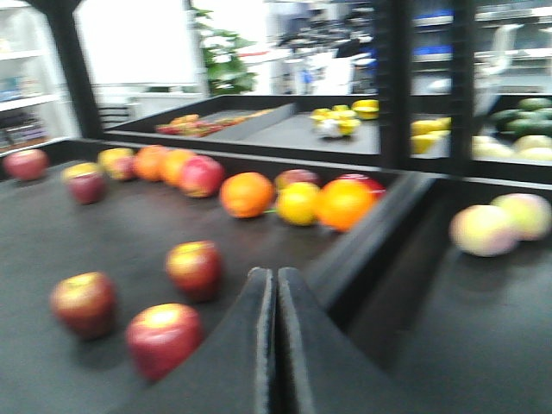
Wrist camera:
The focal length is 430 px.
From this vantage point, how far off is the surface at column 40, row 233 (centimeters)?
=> About 89.1 cm
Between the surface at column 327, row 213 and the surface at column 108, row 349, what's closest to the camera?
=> The surface at column 108, row 349
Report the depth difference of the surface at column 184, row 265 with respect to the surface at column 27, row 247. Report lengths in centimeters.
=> About -25.5 cm
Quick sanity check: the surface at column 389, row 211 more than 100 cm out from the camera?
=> Nope
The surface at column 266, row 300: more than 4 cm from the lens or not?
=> Yep
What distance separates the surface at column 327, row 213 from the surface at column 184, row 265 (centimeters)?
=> About 28.6 cm
